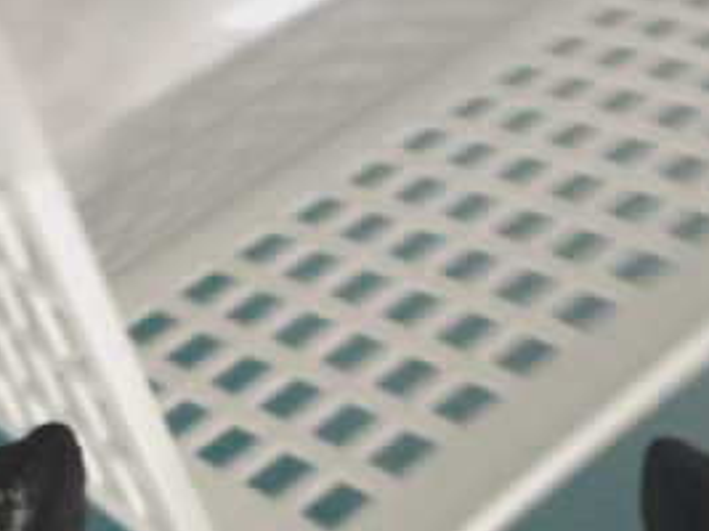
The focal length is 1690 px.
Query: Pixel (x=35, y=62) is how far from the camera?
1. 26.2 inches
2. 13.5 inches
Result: 2
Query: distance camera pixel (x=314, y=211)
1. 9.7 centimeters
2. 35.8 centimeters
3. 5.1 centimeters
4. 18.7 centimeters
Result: 2
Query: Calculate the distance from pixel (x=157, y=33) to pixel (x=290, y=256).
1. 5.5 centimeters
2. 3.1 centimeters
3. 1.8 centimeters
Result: 1
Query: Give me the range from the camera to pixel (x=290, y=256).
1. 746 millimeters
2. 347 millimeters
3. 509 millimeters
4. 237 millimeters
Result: 2
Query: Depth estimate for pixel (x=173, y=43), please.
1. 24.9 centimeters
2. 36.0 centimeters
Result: 2
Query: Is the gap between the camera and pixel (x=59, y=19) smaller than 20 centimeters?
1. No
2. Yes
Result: 1
